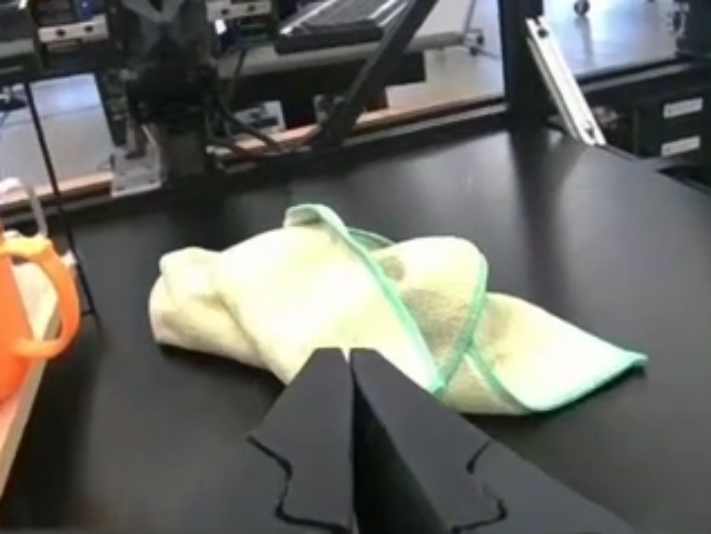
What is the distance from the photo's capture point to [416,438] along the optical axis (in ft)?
0.25

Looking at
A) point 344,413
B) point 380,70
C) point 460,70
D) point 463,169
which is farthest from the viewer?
point 460,70

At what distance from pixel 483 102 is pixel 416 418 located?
78.2cm

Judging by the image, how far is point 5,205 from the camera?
746 millimetres

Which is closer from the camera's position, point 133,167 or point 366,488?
point 366,488

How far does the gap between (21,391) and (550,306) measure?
0.981 ft

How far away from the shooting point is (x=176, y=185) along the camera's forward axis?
724 millimetres

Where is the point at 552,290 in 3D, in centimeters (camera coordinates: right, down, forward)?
(11.9, 1.4, 45.8)

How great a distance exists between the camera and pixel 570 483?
313mm

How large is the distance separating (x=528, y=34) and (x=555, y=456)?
1.763 ft

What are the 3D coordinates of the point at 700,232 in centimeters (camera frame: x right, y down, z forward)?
(22.6, -2.3, 50.2)

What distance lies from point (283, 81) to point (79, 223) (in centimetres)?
42.2

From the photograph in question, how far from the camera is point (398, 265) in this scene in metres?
0.39

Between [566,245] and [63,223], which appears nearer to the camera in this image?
[566,245]

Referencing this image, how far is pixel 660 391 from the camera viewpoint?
35.9cm

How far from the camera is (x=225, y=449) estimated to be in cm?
35.9

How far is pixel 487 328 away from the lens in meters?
0.40

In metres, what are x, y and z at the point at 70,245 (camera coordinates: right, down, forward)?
(-0.249, -0.019, 0.613)

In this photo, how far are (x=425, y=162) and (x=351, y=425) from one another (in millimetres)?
638

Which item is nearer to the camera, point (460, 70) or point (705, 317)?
point (705, 317)

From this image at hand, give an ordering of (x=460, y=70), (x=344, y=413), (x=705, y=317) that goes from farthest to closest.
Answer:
(x=460, y=70) → (x=705, y=317) → (x=344, y=413)

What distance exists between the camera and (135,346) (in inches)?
18.27

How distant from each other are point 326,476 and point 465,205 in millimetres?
543
